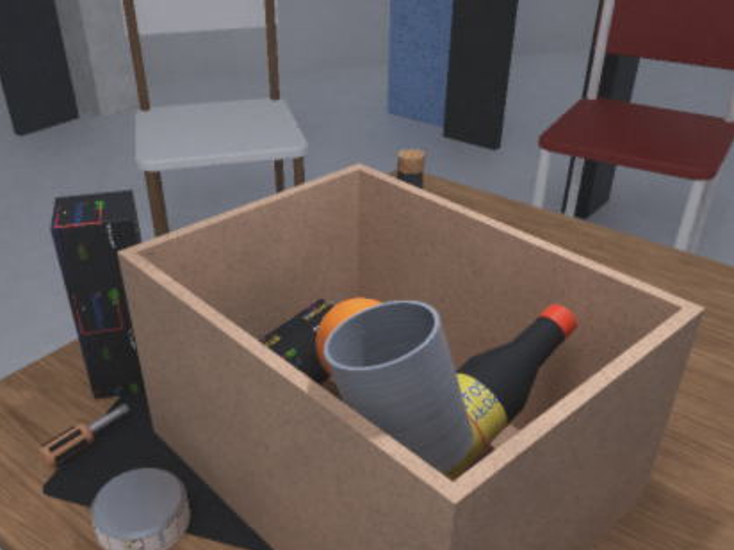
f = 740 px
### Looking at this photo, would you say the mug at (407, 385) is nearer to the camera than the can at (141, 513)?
Yes

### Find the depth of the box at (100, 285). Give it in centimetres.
75.0

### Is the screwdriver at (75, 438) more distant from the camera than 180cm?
No

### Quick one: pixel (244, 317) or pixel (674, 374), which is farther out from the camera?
pixel (244, 317)

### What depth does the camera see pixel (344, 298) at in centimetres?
89.8

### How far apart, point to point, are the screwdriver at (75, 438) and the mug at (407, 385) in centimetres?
43.1

